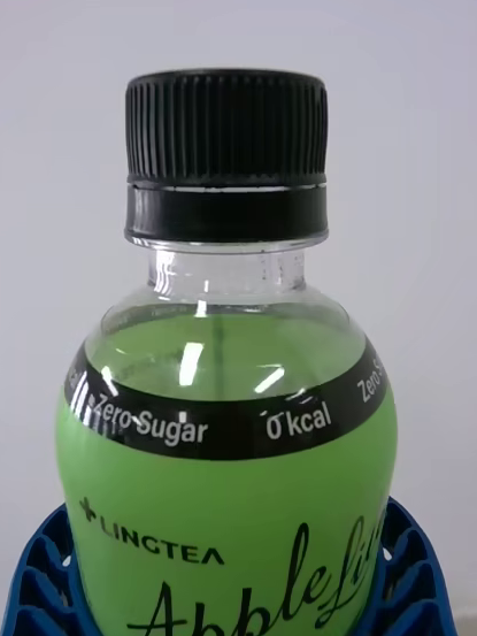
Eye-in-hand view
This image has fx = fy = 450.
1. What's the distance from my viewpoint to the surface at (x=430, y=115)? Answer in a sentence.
Looking through the camera, the surface at (x=430, y=115) is about 11.4 in away.
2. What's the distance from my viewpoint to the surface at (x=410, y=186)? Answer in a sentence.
Looking through the camera, the surface at (x=410, y=186) is about 11.5 in away.
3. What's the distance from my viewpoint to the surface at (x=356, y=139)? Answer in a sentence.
Looking through the camera, the surface at (x=356, y=139) is about 11.8 in away.
